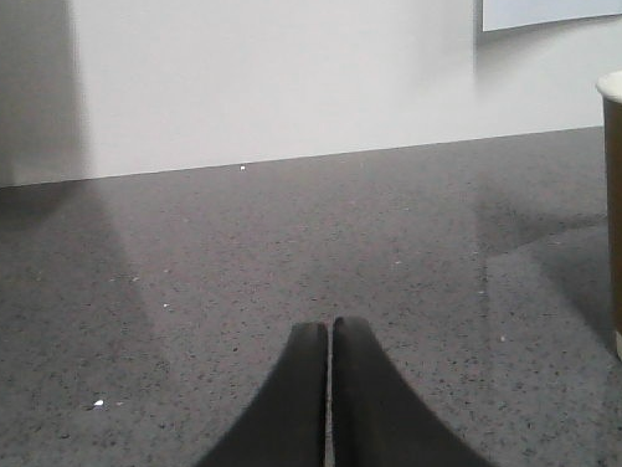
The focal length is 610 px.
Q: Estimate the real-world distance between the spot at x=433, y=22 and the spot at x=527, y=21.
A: 3.5 in
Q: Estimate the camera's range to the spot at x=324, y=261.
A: 15.5 in
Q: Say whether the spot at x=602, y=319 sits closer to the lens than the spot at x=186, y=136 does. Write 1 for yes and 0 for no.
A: 1
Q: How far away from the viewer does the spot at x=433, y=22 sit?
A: 23.7 in
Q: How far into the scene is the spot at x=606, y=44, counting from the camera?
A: 23.8 in
